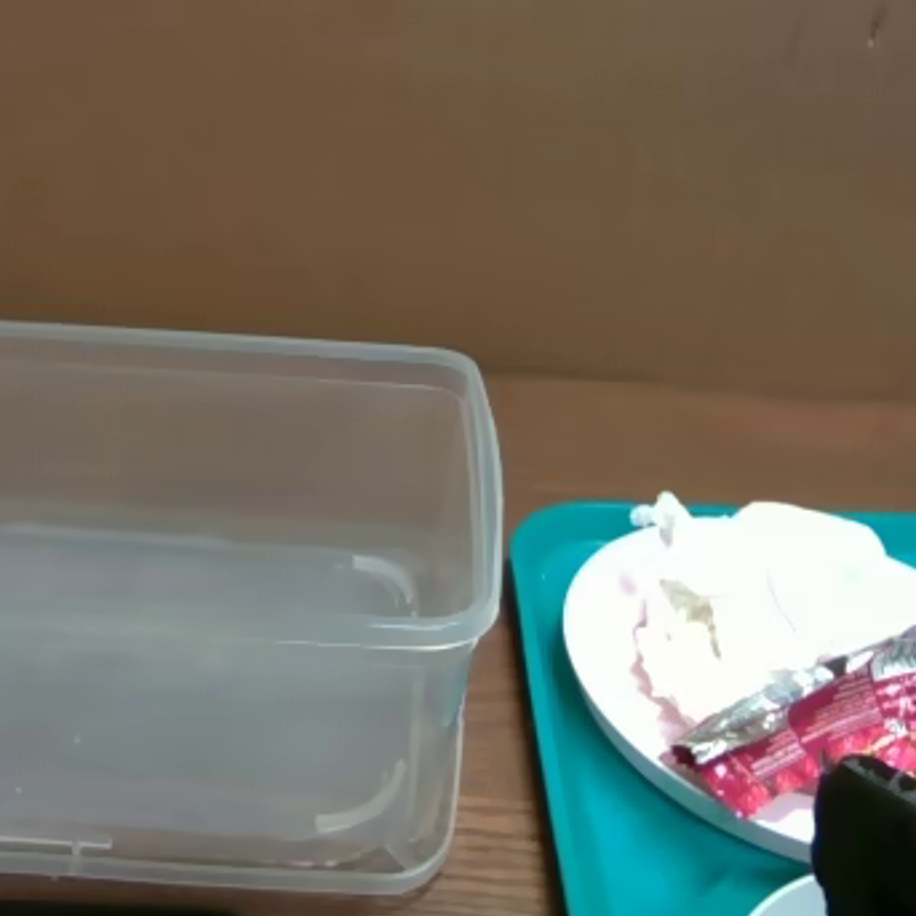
Side of the teal tray @ (666, 882) the gripper is on (as seen in the image): left
The vertical direction in the image that takes the gripper away from the teal tray @ (666, 882) is up.
